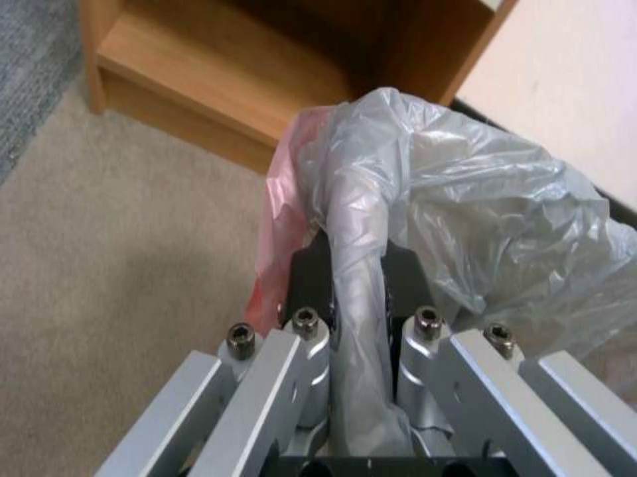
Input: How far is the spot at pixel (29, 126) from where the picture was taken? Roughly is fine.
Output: 14 inches.
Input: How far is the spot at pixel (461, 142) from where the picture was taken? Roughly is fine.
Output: 6 inches.
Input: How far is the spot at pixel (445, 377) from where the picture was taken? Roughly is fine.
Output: 3 inches.
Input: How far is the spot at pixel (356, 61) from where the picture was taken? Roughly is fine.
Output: 23 inches.
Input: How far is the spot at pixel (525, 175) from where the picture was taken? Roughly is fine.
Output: 6 inches.
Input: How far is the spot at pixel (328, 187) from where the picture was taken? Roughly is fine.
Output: 5 inches.
